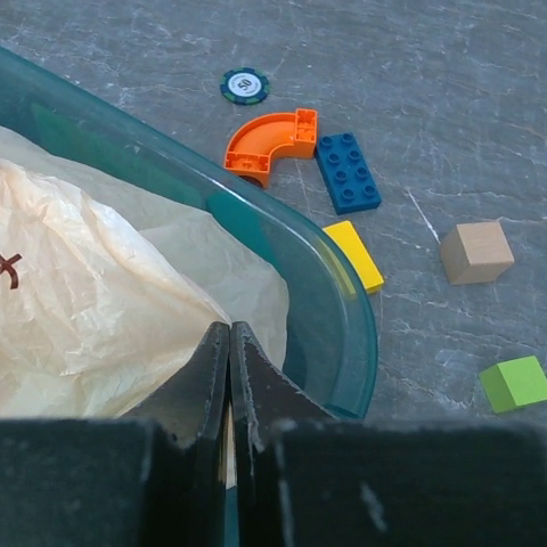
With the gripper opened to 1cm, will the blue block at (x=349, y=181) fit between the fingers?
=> no
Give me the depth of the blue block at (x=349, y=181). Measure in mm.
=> 350
